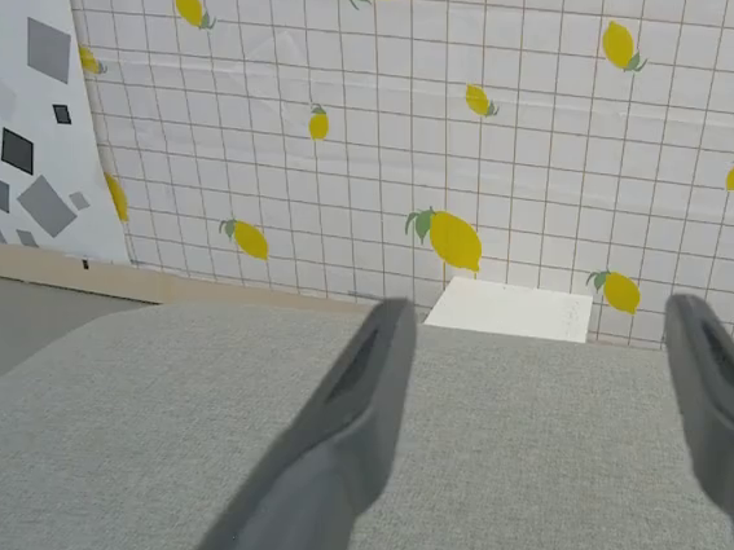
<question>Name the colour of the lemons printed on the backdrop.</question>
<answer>The printed lemons are yellow.</answer>
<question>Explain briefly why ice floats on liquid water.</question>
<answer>Ice floats because it is less dense than liquid water.</answer>
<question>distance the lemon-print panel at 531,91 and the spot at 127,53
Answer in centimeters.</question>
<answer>59.5 centimetres</answer>
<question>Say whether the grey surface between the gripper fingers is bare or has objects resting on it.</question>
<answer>The grey surface between the fingers is bare.</answer>
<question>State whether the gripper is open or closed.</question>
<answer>The gripper is open, with its two fingers spread apart.</answer>
